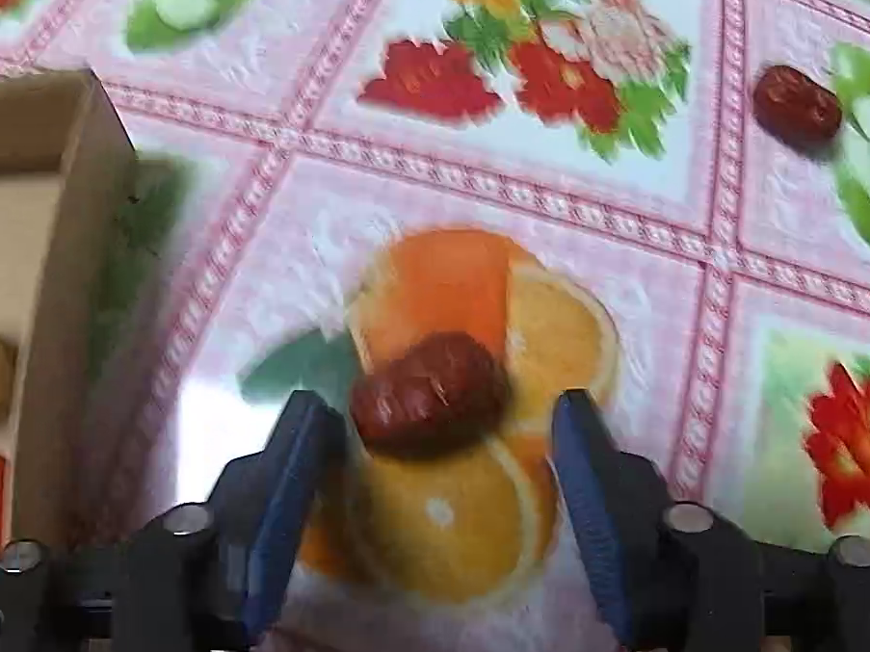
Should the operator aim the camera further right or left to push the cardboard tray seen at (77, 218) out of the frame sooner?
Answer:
Right.
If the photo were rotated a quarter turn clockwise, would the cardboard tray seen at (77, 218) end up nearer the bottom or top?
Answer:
Top.
